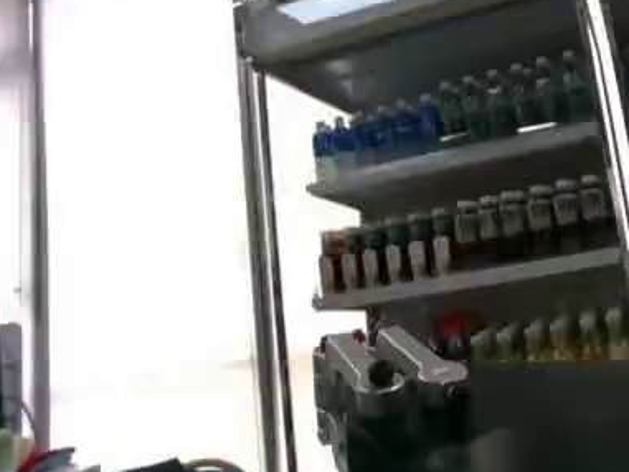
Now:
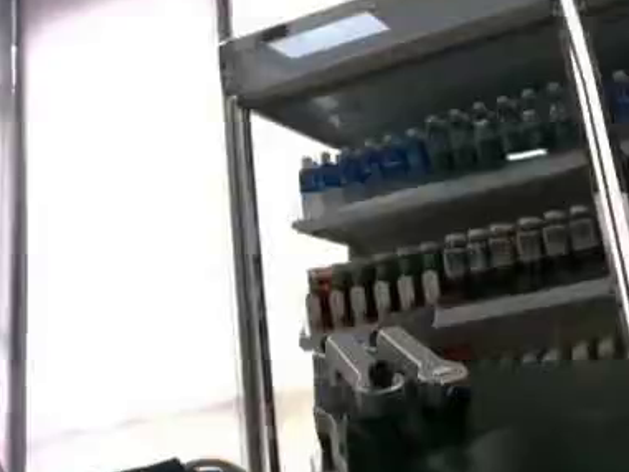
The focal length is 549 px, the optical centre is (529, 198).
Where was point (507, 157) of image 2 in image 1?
[520, 128]
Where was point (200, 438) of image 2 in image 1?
[216, 394]
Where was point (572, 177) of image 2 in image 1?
[585, 146]
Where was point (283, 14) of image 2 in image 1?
out of view
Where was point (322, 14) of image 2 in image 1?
out of view
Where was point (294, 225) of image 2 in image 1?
[308, 188]
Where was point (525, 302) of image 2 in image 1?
[535, 269]
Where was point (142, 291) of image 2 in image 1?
[159, 251]
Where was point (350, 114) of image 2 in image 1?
[364, 79]
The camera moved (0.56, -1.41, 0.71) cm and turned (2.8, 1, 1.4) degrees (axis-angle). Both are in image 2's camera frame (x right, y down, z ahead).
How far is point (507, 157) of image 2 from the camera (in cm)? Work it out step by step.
In image 1: (520, 128)
Lens distortion: small
Corrected for the turn = (520, 128) rotated by (-2.8, -1, -1.4) degrees = (509, 155)
Parallax in x = 509 - 507 = 2 px, too small to triangulate
Depth by eye ~ 156.5 cm
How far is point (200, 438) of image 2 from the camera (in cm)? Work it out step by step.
In image 1: (216, 394)
Lens distortion: small
Corrected for the turn = (216, 394) rotated by (-2.8, -1, -1.4) degrees = (202, 435)
Parallax in y = 435 - 438 = -3 px, too small to triangulate
Depth by eye ~ 225.2 cm
